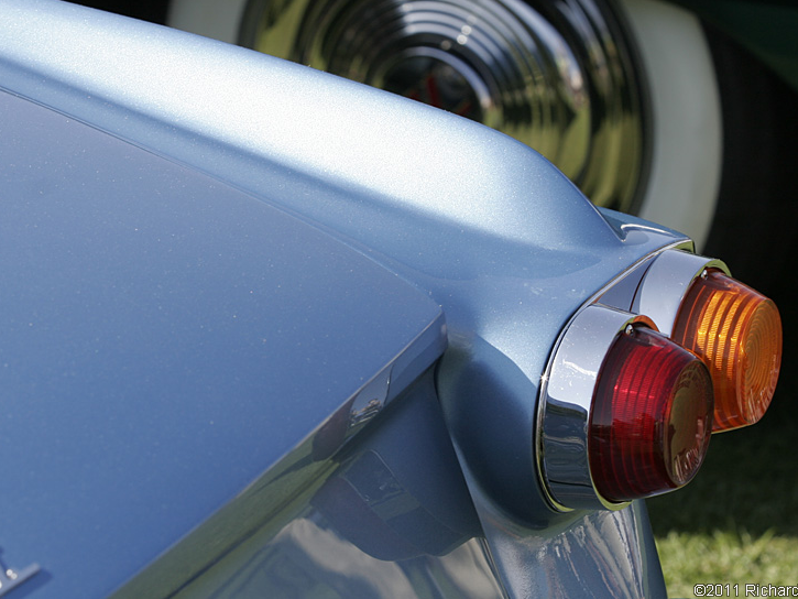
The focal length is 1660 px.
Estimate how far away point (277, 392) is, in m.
0.680
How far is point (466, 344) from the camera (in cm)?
75.6
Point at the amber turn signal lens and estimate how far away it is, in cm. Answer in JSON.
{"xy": [732, 346], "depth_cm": 79.9}
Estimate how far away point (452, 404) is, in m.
0.749
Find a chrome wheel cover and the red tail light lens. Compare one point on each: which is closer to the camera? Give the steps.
Chrome wheel cover: pixel (470, 53), depth ≈ 146.3 cm
Red tail light lens: pixel (648, 417), depth ≈ 73.6 cm
Depths: 73.6 < 146.3
Closer: red tail light lens
